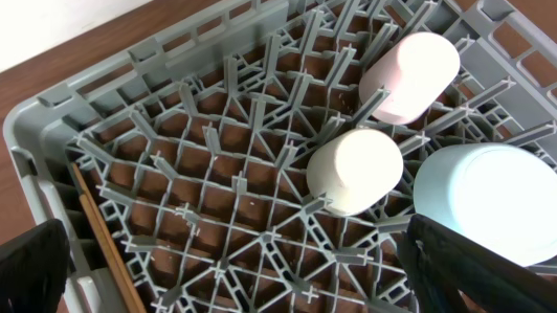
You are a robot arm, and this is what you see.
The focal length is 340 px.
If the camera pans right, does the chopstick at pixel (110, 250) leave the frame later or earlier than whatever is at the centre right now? earlier
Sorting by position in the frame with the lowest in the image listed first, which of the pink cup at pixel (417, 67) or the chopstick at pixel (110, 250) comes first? the chopstick
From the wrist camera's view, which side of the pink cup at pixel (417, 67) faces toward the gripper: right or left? left
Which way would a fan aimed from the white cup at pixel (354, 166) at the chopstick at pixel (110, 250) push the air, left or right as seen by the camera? left
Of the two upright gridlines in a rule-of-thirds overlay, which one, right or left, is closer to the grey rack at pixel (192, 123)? left
